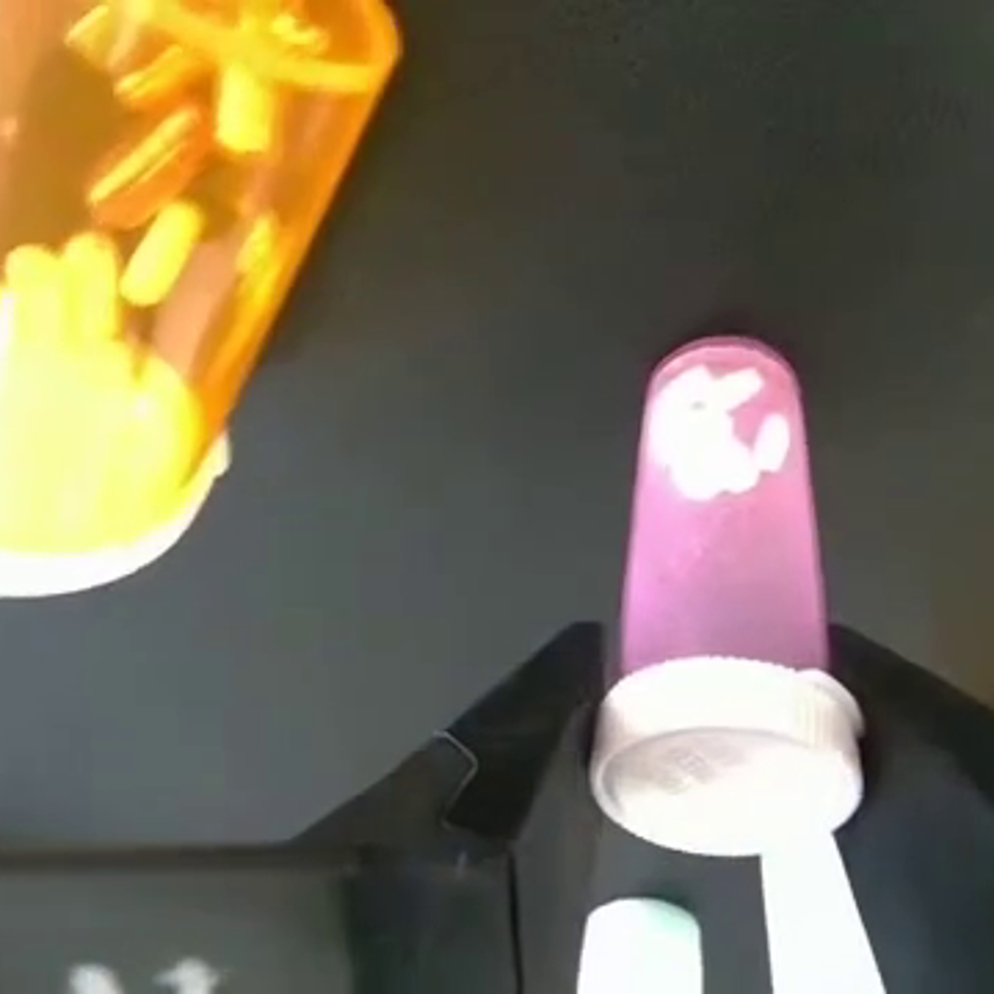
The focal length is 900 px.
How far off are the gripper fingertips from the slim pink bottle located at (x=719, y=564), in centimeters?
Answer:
2.0 centimeters
